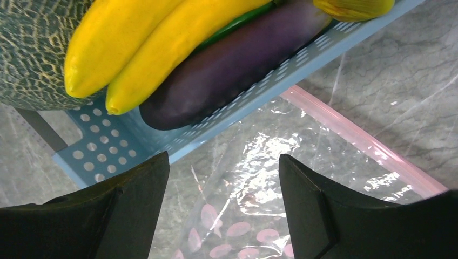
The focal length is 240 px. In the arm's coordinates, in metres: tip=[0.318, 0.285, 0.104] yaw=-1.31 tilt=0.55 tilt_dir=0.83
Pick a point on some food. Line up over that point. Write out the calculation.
Food: at (228, 67)
Spot straight below the gripper: (257, 111)
Gap right in the picture ≈ -0.015 m
Gap up in the picture ≈ 0.049 m
Picture right, in the arm's axes = (cos(yaw), sin(yaw)) = (cos(-1.31), sin(-1.31)) = (0.258, -0.966)
Picture up, in the arm's axes = (-sin(yaw), cos(yaw)) = (0.966, 0.258)
Move = gap right · picture right + gap up · picture up = -0.015 · (0.258, -0.966) + 0.049 · (0.966, 0.258) = (0.043, 0.027) m
New position = tip + move = (0.318, 0.285) + (0.043, 0.027) = (0.361, 0.312) m
Length of the move = √(0.043² + 0.027²) = 0.051 m
Lined up before the move (within 0.02 m)? 0.051 ≥ 0.02, so no
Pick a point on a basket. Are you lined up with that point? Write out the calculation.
Basket: at (120, 142)
Spot straight below the gripper: (257, 111)
Gap right in the picture ≈ -0.146 m
Gap up in the picture ≈ -0.041 m
Picture right, in the arm's axes = (cos(yaw), sin(yaw)) = (cos(-1.31), sin(-1.31)) = (0.258, -0.966)
Picture up, in the arm's axes = (-sin(yaw), cos(yaw)) = (0.966, 0.258)
Move = gap right · picture right + gap up · picture up = -0.146 · (0.258, -0.966) + (-0.041) · (0.966, 0.258) = (-0.077, 0.130) m
New position = tip + move = (0.318, 0.285) + (-0.077, 0.130) = (0.241, 0.415) m
Length of the move = √((-0.077)² + 0.130²) = 0.151 m
Lined up (within 0.02 m)? 0.151 ≥ 0.02, so no
